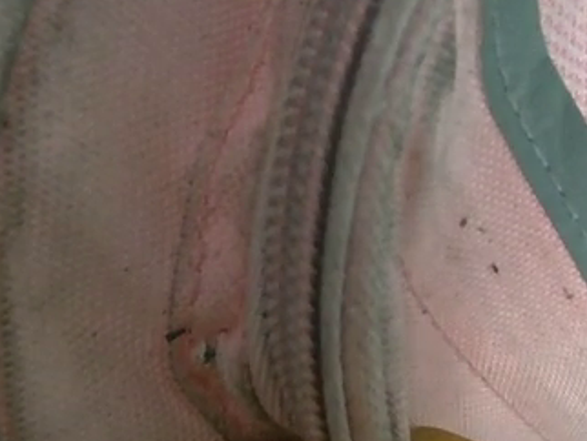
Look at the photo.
Query: Give the depth of the zip at pixel (321, 228) relative to the camera. (Unit: centimetres) No need to be exact.
Result: I'd say 7 cm.
Query: the depth at the spot at (155, 296) (centimetres)? No need to be exact.
Result: 8 cm or so.
Query: how far away is the spot at (144, 350) from the camera in this shot
(Unit: centimetres) No need to be exact.
Result: Roughly 8 cm.
Query: If you stretched a string from the zip at pixel (321, 228) straight to the spot at (37, 174), how long would it be (centimetres)? No need to be exact.
Result: About 3 cm.
Query: Between the spot at (206, 62) and the spot at (336, 414), how far is it (centimetres)? No need to be exact.
Result: Estimated: 4 cm.
